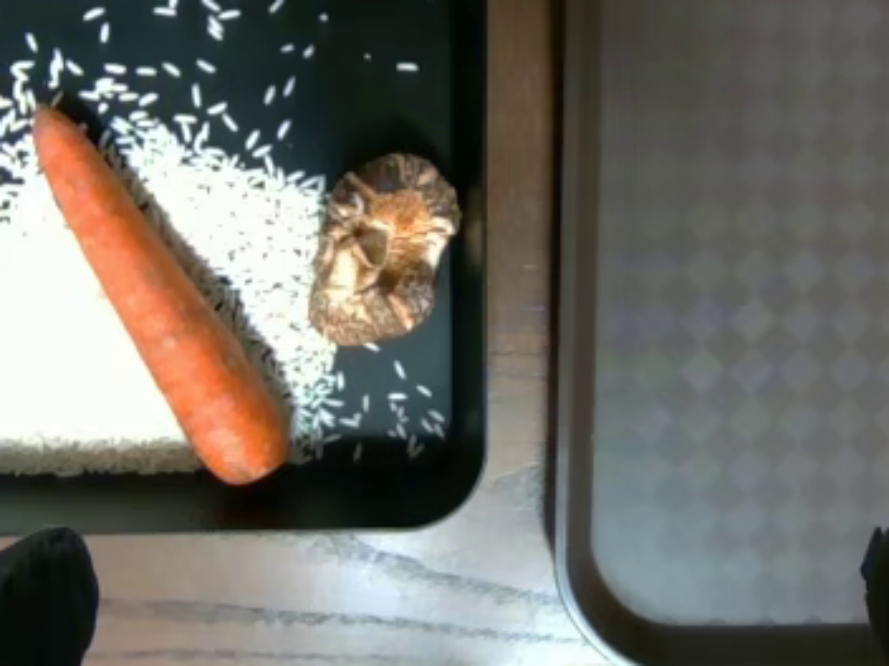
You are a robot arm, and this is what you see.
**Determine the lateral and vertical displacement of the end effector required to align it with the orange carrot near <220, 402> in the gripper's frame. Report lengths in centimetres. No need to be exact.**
You'd move 8 cm left and 7 cm down.

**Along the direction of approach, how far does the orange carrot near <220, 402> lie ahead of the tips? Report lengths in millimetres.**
139 mm or so.

